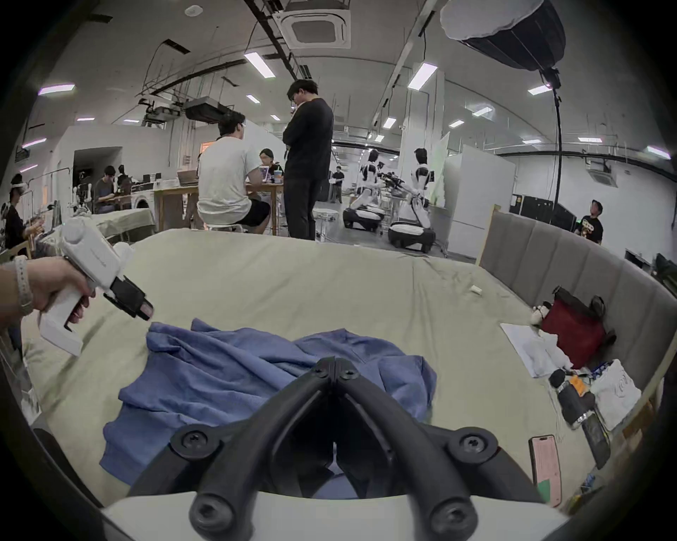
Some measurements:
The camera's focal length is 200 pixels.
(1) What's the camera's distance to point column 433, row 421? Reply in plain English.
Solution: About 229 mm from the camera.
(2) Estimate how far from the lens point column 369, row 262 is. Reply in plain English.
Solution: I'd estimate 819 mm.
(3) Which one is deeper in the image, point column 186, row 192 or point column 229, row 240? Reply in plain English.
Solution: Point column 186, row 192, it's more distant.
